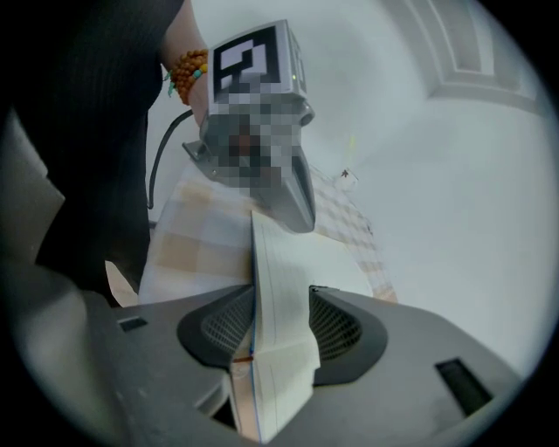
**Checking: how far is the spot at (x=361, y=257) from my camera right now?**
306 mm

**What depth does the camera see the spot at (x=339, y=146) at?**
488 mm

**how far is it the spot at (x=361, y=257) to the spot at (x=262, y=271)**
293 mm

